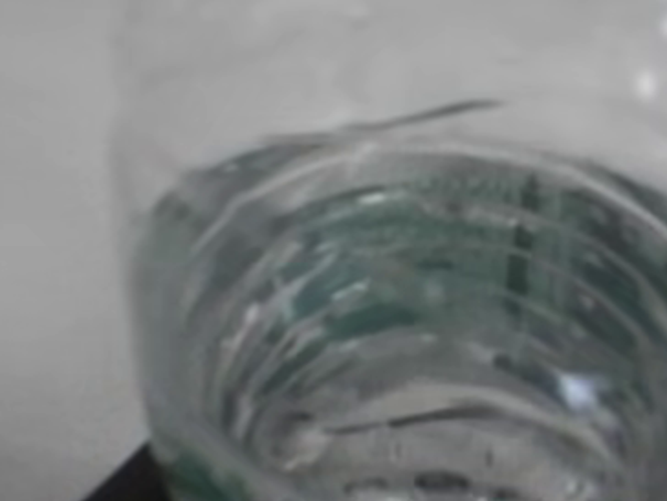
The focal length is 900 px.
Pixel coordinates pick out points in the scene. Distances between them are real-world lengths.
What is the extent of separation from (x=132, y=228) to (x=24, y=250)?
2.5cm

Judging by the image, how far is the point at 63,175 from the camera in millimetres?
243

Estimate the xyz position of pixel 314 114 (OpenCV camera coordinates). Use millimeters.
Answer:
(-6, -41, 273)

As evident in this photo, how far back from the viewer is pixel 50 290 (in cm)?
21.1

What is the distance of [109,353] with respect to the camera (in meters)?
0.20

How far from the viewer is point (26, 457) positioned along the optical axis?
17.9cm

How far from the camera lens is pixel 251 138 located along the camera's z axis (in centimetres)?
26.0

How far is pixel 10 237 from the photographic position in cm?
22.4

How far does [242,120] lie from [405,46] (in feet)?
0.23

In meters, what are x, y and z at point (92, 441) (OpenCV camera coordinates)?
(-0.046, 0.036, 0.181)

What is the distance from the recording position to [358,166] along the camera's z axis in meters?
0.25

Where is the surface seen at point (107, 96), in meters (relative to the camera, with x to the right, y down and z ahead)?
(-0.066, -0.046, 0.272)

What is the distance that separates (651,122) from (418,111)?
0.241ft

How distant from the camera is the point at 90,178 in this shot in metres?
0.24

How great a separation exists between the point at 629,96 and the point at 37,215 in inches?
7.18

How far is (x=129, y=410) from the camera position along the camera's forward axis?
0.19 m

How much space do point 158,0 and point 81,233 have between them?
12.0 centimetres
